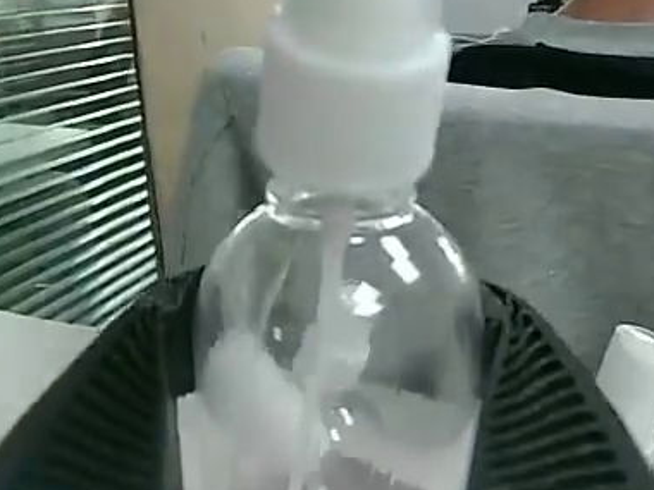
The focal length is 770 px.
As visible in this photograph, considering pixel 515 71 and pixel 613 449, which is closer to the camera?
pixel 613 449

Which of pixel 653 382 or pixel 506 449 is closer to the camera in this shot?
pixel 506 449

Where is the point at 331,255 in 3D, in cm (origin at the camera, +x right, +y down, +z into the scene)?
(0.1, 0.1, 11.2)

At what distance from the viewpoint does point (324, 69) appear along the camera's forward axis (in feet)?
0.32

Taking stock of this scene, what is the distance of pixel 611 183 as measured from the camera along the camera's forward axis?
0.36 metres

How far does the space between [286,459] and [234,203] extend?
1.179 ft

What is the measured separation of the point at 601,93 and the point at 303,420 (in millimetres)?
344

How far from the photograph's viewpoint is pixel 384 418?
0.12 metres

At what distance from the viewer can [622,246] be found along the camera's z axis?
1.236ft

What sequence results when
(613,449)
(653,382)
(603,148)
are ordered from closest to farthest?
(613,449) → (653,382) → (603,148)

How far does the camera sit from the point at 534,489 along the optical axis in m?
0.09

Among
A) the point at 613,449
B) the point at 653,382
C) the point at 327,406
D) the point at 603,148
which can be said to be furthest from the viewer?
the point at 603,148

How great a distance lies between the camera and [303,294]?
0.372ft

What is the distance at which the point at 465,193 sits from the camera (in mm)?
401

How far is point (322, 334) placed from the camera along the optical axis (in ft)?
0.37

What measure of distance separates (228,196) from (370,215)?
370 mm

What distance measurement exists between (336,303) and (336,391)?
14mm

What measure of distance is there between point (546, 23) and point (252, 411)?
1.298ft

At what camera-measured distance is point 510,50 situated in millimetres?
444

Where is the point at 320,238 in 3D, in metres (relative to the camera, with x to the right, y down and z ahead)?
(-0.001, -0.001, 0.111)

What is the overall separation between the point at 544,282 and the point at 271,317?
1.023 feet

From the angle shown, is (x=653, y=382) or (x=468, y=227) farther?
(x=468, y=227)

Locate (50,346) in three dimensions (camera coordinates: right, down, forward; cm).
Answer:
(-17.7, 6.4, 51.6)
